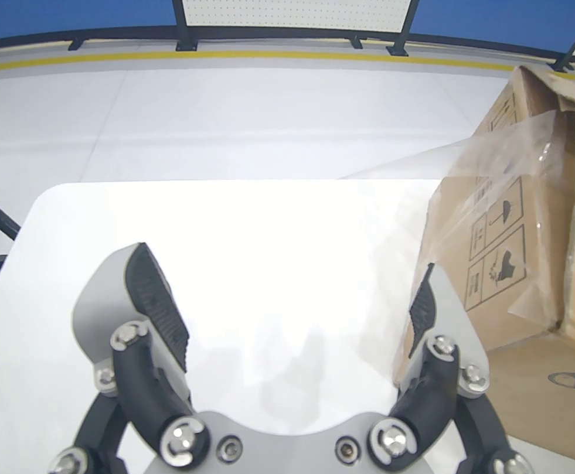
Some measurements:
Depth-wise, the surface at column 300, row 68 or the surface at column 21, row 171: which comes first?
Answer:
The surface at column 21, row 171
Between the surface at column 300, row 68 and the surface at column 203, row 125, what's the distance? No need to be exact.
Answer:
82 cm
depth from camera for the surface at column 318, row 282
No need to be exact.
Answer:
28 cm
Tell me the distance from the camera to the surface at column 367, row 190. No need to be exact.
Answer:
35 cm
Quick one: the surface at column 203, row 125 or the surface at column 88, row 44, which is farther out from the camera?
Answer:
The surface at column 88, row 44
